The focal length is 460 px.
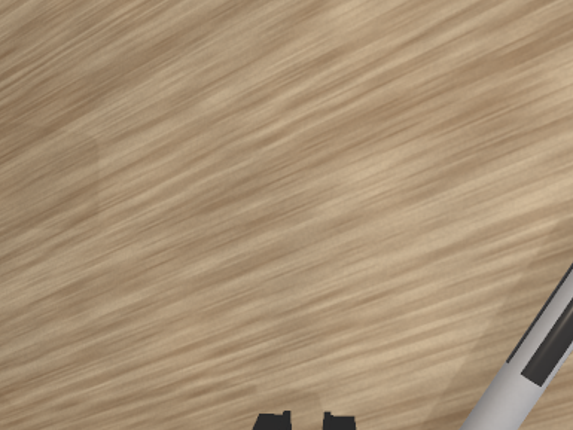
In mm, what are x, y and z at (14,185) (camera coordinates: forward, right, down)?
(148, -79, -8)

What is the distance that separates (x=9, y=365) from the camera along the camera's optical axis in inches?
5.60

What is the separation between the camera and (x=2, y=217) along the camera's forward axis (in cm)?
14.9

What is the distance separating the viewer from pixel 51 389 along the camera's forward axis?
0.445ft

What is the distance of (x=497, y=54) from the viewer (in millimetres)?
99

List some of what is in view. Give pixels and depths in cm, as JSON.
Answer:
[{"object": "pen", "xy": [508, 400], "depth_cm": 8.3}]

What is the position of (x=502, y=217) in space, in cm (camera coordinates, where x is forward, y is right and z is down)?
(9.5, 4.7, 0.1)

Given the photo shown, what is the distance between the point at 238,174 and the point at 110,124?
43mm

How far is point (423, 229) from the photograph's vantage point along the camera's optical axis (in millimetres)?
101

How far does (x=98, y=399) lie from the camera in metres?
0.129

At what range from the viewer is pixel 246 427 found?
0.112 metres

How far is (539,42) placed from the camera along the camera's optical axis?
96 millimetres
